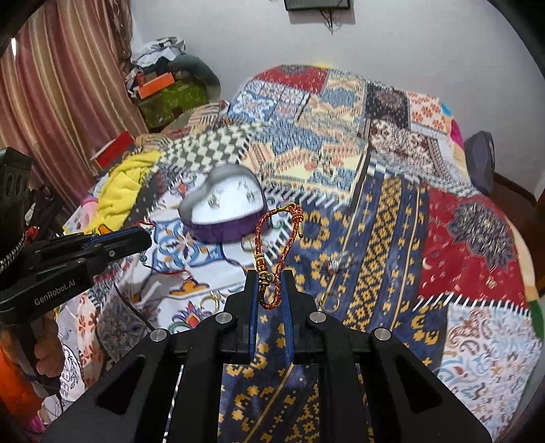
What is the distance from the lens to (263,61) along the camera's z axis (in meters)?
1.177

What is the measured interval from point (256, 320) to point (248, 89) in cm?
68.1

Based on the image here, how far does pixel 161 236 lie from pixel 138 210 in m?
0.114

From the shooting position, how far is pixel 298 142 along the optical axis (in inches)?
11.17

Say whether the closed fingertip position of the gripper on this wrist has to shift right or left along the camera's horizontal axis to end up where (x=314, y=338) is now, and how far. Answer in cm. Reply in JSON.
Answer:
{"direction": "right", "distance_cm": 1.7}

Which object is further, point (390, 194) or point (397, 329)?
point (390, 194)

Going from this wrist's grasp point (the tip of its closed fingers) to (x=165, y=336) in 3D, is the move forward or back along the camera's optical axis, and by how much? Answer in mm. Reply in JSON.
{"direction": "back", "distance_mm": 65}

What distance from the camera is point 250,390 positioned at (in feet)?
0.407

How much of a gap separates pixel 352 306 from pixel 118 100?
2039mm

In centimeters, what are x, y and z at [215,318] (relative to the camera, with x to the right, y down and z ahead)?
(-2.0, 3.7, 7.7)

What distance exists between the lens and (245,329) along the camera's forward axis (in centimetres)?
7.5

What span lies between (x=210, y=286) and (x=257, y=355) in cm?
8.1

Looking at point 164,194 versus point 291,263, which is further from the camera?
point 164,194

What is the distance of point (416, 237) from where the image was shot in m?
0.184

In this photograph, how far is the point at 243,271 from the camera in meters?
0.200

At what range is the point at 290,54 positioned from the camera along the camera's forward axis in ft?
3.511

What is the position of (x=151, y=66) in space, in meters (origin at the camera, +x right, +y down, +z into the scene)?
(-0.854, -1.185, 1.059)

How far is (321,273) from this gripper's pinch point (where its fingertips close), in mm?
82

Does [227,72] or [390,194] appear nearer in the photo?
[390,194]

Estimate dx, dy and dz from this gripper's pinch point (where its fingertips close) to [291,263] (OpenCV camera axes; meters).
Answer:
(0.024, 0.001, 0.073)

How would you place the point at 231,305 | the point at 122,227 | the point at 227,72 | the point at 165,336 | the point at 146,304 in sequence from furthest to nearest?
1. the point at 227,72
2. the point at 122,227
3. the point at 146,304
4. the point at 231,305
5. the point at 165,336

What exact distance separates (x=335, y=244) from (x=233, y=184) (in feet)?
0.459

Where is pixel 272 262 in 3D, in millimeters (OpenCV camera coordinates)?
(6, 36, 200)

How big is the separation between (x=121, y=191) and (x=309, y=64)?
1.351 m

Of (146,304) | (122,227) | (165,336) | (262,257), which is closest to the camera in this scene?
(165,336)

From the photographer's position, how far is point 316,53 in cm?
99.6

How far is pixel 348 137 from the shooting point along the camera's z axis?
348 millimetres
